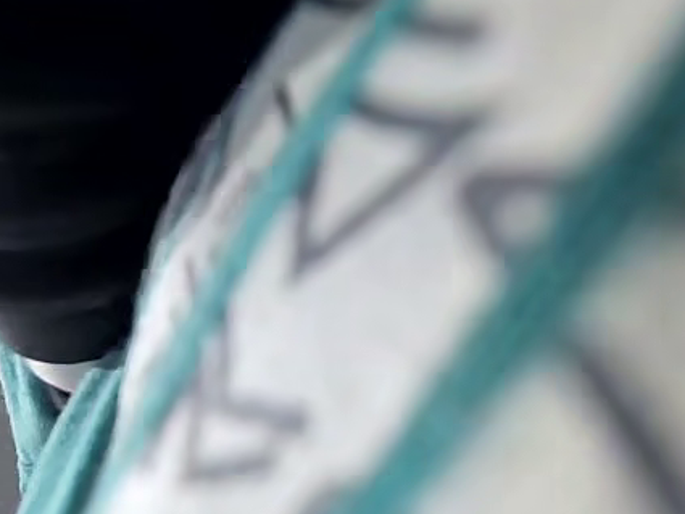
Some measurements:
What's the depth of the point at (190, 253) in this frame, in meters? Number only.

0.071

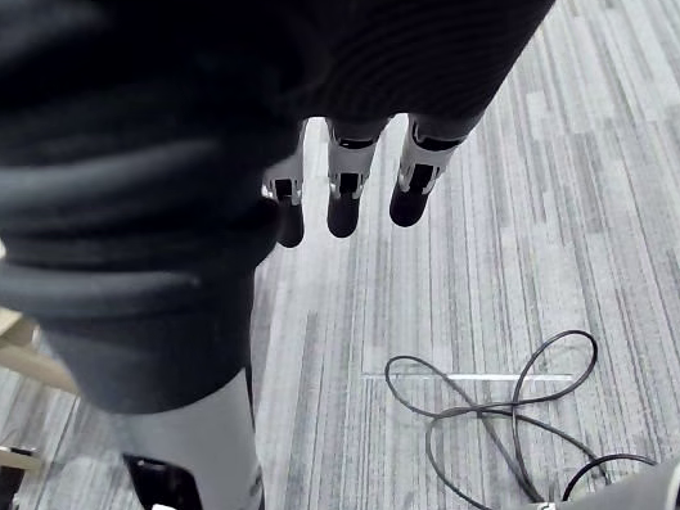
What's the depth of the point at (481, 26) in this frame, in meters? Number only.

0.075

